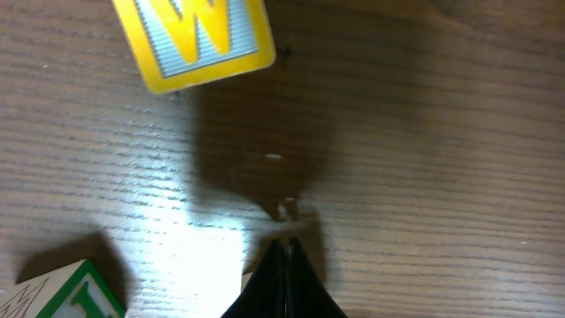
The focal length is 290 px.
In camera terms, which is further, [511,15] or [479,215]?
[479,215]

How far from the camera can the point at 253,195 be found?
10.7 cm

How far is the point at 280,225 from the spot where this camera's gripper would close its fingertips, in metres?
0.019

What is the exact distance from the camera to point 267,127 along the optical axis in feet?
0.327

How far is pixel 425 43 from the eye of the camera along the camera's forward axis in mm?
96

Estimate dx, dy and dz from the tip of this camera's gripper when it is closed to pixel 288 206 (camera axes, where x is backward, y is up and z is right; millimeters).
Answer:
(-14, 16, 3)

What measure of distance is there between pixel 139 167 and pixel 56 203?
3.3cm

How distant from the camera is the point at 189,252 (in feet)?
0.365

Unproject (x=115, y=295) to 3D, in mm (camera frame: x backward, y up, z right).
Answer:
(-114, -55, -66)

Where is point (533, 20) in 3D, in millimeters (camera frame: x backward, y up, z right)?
(-97, 47, 87)

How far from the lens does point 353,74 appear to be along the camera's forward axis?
97 mm

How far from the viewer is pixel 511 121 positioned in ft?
0.353

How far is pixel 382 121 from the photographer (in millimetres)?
103

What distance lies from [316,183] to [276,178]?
1.5 centimetres

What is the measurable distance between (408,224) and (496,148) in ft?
0.147

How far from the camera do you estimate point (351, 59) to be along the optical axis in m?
0.096

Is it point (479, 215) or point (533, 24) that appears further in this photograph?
point (479, 215)

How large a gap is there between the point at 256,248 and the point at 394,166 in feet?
0.204

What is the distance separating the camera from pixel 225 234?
11.0 centimetres

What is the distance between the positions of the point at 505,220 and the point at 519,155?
1.14 inches

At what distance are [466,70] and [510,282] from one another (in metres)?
0.102

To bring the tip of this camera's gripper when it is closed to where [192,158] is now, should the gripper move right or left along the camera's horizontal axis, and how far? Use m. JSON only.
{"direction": "left", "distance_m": 0.031}

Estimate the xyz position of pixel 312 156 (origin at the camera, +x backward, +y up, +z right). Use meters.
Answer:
(-0.104, 0.000, 0.012)

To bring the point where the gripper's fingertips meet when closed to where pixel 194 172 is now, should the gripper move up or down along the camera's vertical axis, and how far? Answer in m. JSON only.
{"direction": "up", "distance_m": 0.029}
